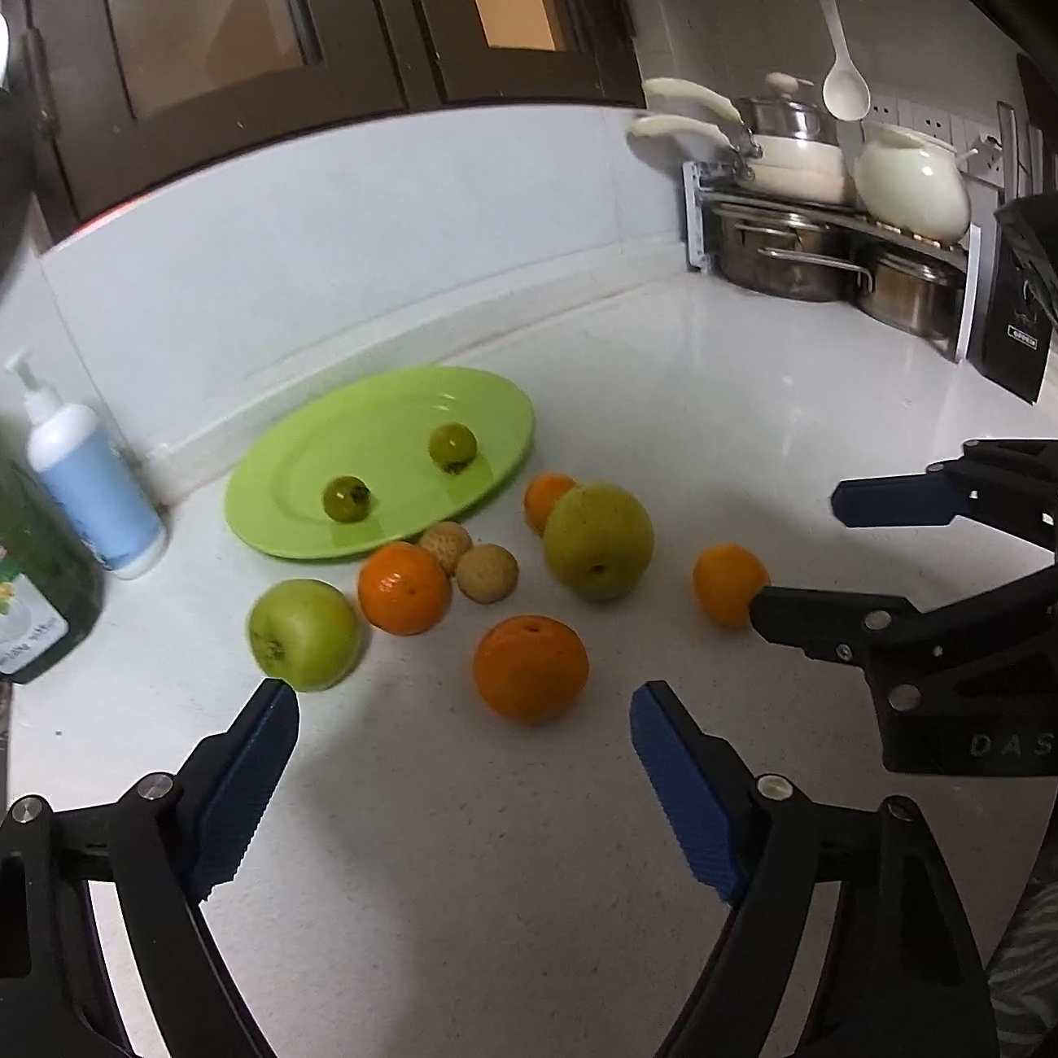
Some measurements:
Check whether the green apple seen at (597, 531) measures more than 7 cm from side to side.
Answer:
No.
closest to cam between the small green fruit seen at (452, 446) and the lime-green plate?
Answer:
small green fruit
